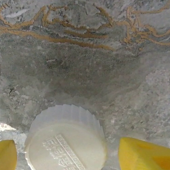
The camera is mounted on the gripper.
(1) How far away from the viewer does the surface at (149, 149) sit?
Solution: It's roughly 80mm from the lens.
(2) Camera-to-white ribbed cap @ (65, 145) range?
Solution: Close to 86mm.
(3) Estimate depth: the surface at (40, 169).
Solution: Estimated at 91mm.
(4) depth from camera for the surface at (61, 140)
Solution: Somewhere near 84mm.
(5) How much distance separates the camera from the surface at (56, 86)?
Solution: The depth is 91mm.
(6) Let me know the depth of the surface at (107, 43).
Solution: That's 84mm.
